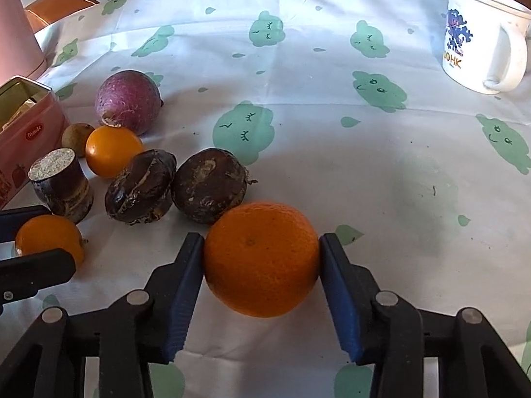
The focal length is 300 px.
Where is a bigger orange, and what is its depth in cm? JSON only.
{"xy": [262, 246], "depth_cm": 10.3}
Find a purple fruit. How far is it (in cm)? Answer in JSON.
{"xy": [127, 101], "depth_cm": 18.6}
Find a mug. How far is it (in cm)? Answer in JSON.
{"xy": [484, 46], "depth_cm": 19.9}
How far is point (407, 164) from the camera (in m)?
0.171
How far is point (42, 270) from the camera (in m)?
0.102
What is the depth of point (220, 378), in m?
0.097
